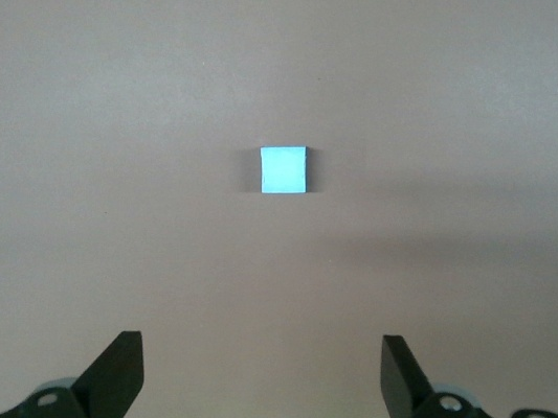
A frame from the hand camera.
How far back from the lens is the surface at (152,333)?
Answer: I'd estimate 0.666 metres.
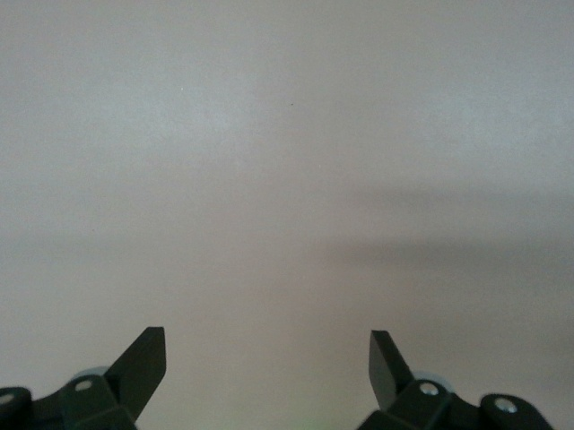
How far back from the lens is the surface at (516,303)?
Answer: I'd estimate 0.567 metres.
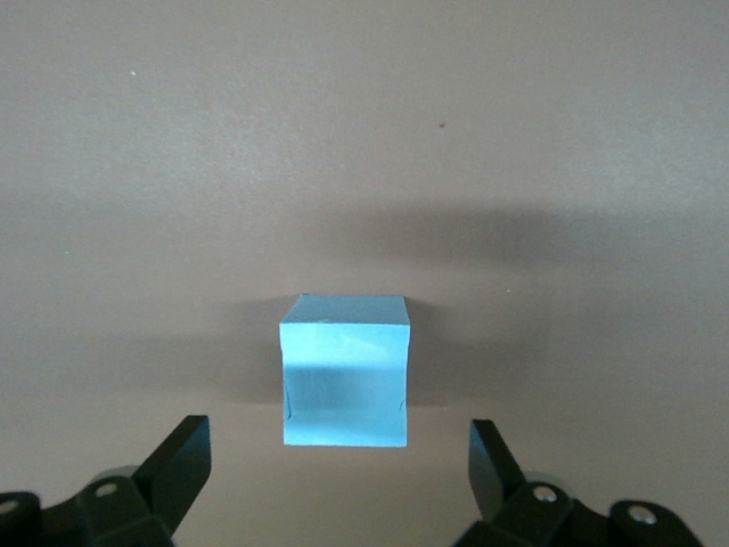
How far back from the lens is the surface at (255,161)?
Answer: I'd estimate 0.241 metres.
